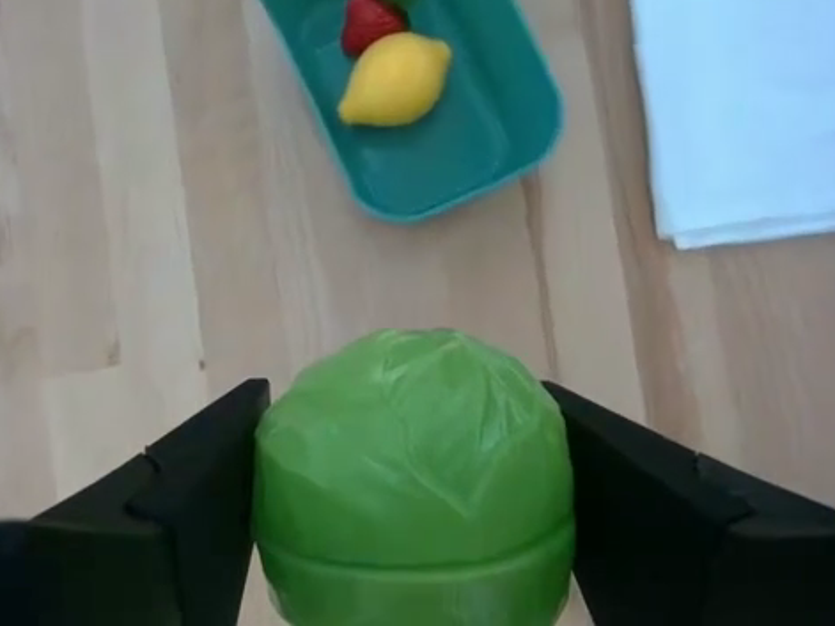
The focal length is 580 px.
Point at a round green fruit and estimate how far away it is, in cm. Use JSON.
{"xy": [415, 467], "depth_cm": 7.2}
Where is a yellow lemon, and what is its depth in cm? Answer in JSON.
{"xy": [394, 82], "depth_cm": 27.8}
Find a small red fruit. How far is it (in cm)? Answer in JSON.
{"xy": [369, 20], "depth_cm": 28.9}
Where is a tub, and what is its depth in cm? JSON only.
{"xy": [495, 148], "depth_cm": 31.0}
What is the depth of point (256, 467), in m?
0.085
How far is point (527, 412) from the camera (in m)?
0.079
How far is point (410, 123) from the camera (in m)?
0.293
